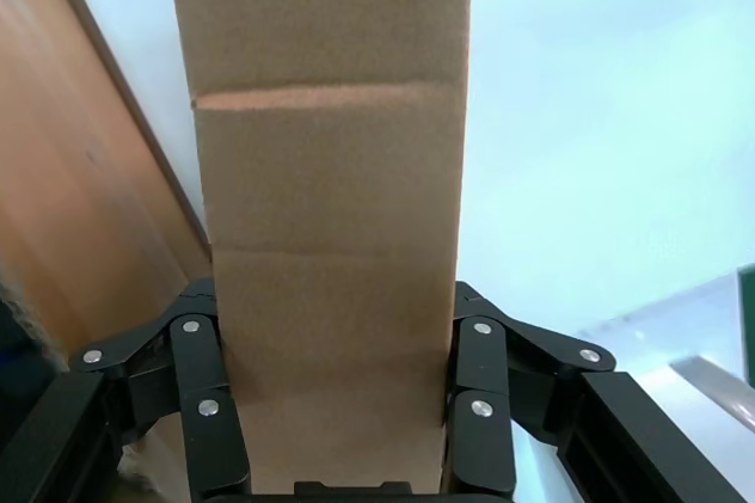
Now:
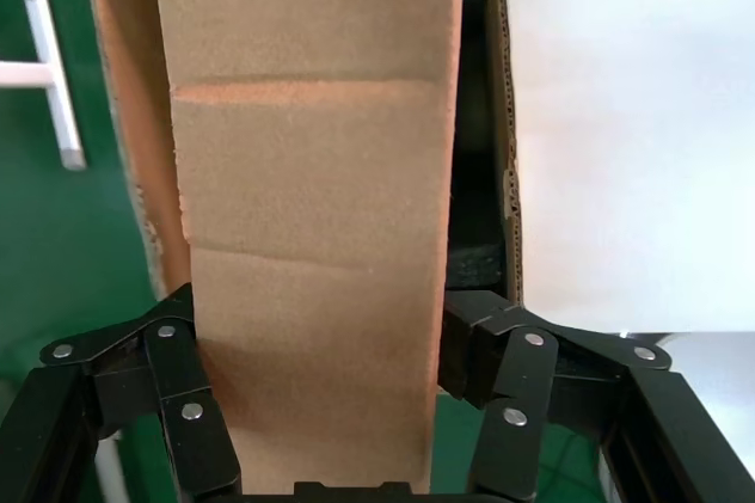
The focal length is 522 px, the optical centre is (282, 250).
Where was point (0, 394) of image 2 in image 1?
out of view
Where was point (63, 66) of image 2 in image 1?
out of view
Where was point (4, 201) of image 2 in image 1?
out of view
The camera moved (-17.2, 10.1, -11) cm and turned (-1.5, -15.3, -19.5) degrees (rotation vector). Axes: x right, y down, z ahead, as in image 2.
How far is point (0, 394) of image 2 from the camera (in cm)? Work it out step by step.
Same point in image 1: out of view, so can't triangulate
Depth by eye ≈ 195.5 cm
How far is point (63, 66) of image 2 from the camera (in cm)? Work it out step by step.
Same point in image 1: out of view, so can't triangulate
Depth by eye ≈ 140.5 cm
